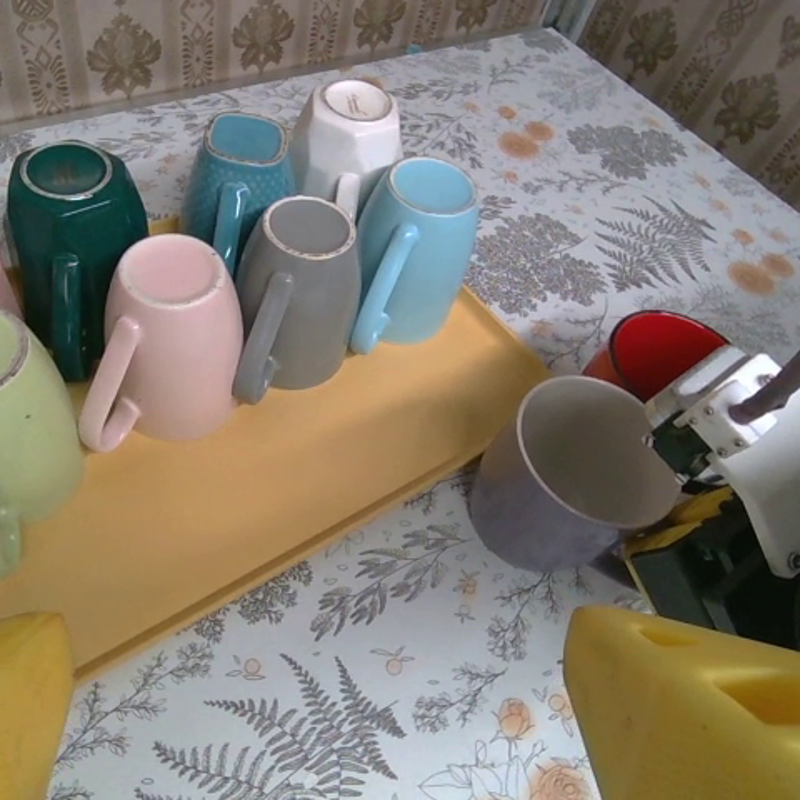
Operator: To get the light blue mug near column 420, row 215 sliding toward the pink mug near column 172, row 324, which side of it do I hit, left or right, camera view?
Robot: right
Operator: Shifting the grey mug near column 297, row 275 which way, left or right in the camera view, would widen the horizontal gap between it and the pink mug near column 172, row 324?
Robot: right
